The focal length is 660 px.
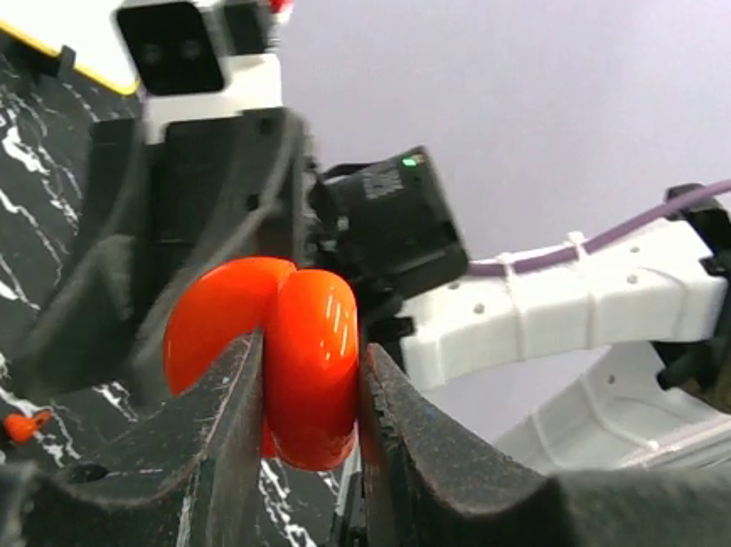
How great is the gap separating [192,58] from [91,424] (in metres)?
0.254

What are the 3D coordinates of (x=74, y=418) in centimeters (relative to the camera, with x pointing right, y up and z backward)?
(-18.0, -9.0, -39.6)

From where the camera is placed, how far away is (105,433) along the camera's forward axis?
41.1cm

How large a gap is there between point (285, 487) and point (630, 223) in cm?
35.1

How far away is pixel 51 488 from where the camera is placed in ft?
0.131

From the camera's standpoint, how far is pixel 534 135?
0.717 m

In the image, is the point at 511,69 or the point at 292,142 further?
the point at 511,69

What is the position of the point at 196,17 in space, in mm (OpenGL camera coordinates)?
(-65, 98, -249)

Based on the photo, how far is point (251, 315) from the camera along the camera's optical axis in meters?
0.148

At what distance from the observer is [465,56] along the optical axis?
2.269 ft

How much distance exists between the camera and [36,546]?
0.136ft

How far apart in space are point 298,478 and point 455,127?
15.67 inches

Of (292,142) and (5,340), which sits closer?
(292,142)

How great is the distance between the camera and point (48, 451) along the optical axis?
36.6cm

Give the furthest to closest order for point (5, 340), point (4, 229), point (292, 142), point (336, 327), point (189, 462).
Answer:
point (4, 229), point (5, 340), point (292, 142), point (336, 327), point (189, 462)

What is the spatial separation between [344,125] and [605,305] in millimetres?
426

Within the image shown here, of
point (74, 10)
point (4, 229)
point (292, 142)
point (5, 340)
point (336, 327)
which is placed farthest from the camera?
point (74, 10)

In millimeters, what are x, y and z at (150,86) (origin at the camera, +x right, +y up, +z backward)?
(-92, 80, -275)

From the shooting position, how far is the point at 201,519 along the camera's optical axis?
0.254 feet

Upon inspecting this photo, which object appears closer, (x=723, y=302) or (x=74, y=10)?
(x=723, y=302)

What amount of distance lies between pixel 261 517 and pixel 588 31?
1.815 ft

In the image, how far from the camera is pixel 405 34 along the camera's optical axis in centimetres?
68.9

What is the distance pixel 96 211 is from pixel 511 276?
234 millimetres
